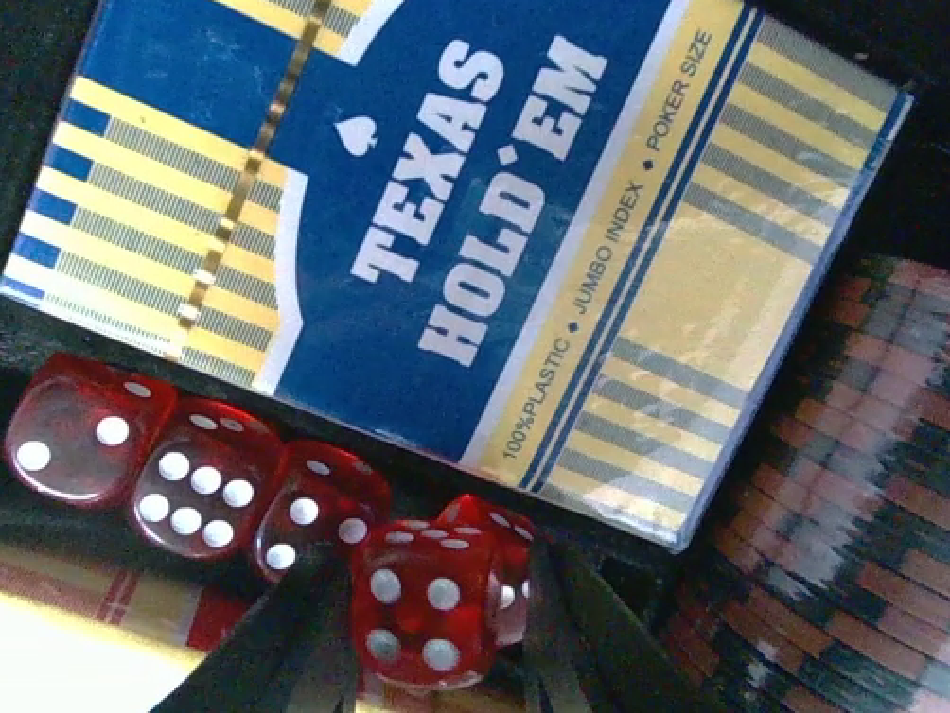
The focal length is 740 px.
(1) Which direction, right or left, should a viewer glance to move from the blue card deck @ (453, 186) over to the red-patterned deck @ (6, 660) in this picture? Return JSON.
Solution: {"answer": "left"}
(2) If a spotlight sweeping sideways lit the blue card deck @ (453, 186) first and then the red-patterned deck @ (6, 660), which way was it moving, left or right? Return JSON.
Solution: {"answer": "left"}
